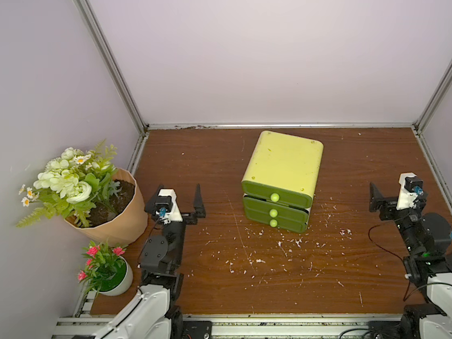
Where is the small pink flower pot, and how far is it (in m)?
(108, 270), 0.784 m
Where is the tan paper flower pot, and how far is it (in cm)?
(119, 220), 77.7 cm
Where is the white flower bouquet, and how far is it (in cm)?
(81, 183), 69.0 cm
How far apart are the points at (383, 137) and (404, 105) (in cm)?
14.9
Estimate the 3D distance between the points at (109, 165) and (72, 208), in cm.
13.0
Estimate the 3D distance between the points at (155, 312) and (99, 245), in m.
0.26
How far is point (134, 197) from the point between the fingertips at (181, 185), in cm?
15.2
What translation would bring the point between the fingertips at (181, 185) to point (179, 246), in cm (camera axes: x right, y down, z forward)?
1.9, 13.7, -8.3
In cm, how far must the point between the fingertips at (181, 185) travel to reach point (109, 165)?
18.9
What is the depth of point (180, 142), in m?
1.22
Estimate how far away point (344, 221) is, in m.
0.96
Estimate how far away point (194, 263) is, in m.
0.88
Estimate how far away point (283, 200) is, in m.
0.79
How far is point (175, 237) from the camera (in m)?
0.69
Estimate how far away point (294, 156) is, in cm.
84.7
